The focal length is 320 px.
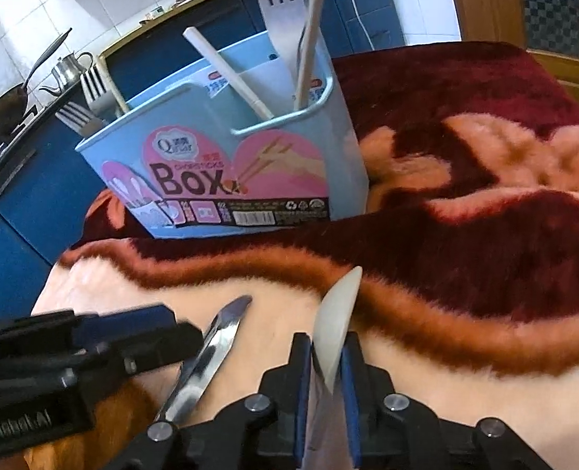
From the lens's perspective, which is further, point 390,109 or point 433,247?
point 390,109

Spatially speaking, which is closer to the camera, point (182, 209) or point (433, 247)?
point (433, 247)

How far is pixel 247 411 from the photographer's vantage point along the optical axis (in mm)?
73

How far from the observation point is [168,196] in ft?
0.67

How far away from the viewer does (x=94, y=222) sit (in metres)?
0.37

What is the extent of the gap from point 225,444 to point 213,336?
0.332 ft

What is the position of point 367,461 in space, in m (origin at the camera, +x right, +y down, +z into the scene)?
(0.017, 0.053, 0.060)

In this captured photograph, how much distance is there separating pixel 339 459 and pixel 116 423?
137 mm

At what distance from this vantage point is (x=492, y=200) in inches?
5.46

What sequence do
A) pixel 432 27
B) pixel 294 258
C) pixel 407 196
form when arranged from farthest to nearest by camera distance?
pixel 432 27 → pixel 407 196 → pixel 294 258

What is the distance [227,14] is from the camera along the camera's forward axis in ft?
2.39

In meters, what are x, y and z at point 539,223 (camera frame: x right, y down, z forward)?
(0.119, -0.008, 0.119)

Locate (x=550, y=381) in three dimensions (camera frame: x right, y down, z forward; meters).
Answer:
(0.095, 0.053, 0.078)

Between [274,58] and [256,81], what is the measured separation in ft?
0.06

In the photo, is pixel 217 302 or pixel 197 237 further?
pixel 197 237

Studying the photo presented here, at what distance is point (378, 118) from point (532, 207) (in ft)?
0.49

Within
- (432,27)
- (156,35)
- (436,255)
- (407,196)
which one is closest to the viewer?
(436,255)

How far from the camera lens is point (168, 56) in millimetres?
682

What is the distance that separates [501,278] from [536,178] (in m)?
0.09

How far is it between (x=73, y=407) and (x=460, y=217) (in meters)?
0.18

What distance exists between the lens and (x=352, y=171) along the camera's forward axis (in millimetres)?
182

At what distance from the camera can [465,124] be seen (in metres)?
0.19

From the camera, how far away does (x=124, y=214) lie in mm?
342
